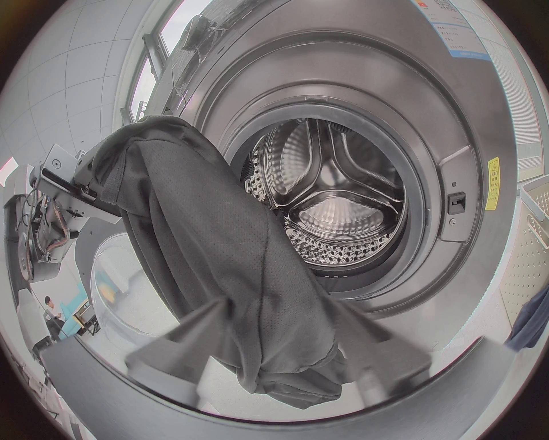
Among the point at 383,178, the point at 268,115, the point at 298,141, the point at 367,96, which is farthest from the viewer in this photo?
the point at 298,141

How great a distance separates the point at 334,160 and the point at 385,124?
0.306 metres

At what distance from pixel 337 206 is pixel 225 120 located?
0.414m

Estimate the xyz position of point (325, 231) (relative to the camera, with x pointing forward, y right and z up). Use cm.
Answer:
(50.0, 17.7, -4.0)

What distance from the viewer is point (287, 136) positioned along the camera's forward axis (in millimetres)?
431

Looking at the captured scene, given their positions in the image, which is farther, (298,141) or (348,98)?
(298,141)

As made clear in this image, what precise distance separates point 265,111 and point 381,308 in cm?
35.1

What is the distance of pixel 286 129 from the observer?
41.8 centimetres

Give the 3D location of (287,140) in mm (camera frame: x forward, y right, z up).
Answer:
(440, 41, 255)

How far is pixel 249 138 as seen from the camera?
17.3cm

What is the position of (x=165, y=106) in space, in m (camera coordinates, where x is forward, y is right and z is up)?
(0.188, -0.199, 0.206)

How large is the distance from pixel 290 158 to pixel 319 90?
36.3 cm

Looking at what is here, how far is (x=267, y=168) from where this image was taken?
0.528 metres

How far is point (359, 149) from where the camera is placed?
342 mm

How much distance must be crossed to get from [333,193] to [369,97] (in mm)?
372

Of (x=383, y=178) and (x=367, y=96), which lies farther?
(x=383, y=178)

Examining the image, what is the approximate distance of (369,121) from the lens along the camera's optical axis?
0.339 ft

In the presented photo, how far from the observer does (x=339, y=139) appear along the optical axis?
35.0 cm

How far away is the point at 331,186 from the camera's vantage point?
43.9 centimetres

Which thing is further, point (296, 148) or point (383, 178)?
point (296, 148)

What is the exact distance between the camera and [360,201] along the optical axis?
1.376 feet

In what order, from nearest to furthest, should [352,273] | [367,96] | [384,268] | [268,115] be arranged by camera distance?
[367,96], [268,115], [384,268], [352,273]

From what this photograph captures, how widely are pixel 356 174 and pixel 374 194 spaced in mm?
82
